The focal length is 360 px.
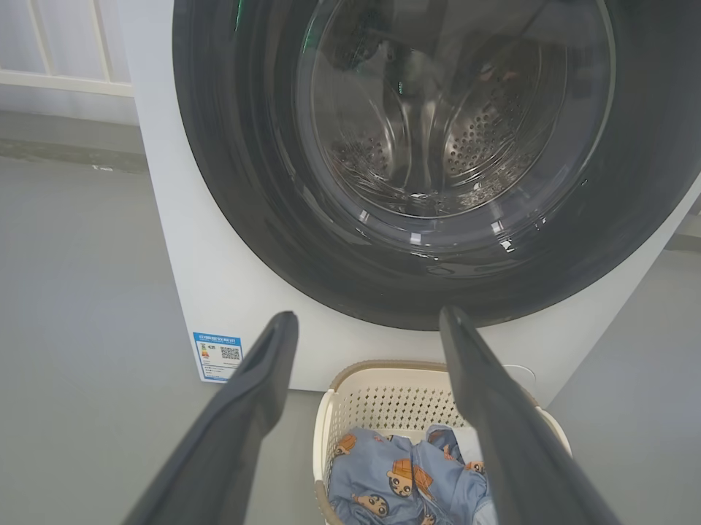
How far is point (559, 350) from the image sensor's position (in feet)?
1.615

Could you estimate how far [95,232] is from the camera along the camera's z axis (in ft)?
2.883

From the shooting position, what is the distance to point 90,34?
3.128 feet

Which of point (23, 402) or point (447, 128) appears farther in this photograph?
point (23, 402)

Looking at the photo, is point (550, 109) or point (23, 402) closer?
point (550, 109)

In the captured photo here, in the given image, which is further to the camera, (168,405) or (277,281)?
(168,405)

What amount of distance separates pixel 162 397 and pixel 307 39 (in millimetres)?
531

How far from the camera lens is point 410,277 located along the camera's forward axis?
0.406 m

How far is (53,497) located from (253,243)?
0.402 m

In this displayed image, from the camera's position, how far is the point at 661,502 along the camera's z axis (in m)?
0.482

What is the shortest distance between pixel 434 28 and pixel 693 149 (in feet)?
0.815

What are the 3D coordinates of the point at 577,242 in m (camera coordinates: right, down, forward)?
(0.236, -0.021, 0.357)

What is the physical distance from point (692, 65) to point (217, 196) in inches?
16.25

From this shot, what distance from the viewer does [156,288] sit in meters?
0.749

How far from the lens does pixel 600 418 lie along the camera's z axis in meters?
0.593

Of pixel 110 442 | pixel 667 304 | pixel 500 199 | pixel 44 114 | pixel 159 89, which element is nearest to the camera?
pixel 159 89

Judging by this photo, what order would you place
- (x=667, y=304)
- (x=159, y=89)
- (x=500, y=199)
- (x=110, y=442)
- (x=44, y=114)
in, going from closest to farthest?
(x=159, y=89) → (x=500, y=199) → (x=110, y=442) → (x=667, y=304) → (x=44, y=114)

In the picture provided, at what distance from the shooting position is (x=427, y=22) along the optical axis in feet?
0.980

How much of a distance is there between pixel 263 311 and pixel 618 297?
0.449 meters

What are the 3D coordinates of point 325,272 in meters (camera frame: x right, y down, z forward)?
(-0.027, 0.010, 0.401)

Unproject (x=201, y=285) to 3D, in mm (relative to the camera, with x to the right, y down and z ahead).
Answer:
(-178, 27, 451)

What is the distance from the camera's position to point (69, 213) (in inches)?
36.67

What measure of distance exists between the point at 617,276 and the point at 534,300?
11.8 centimetres
